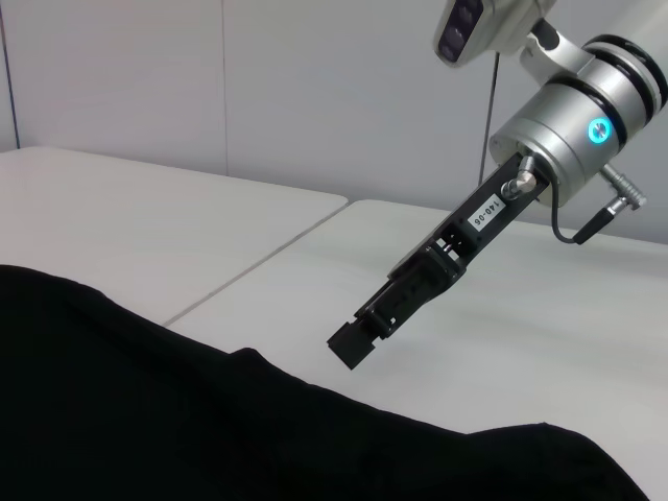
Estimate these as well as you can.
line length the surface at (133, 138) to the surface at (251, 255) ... 44.7 cm.
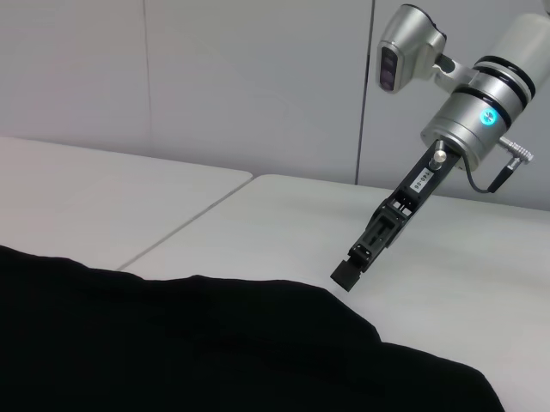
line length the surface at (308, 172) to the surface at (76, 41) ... 47.4 cm.
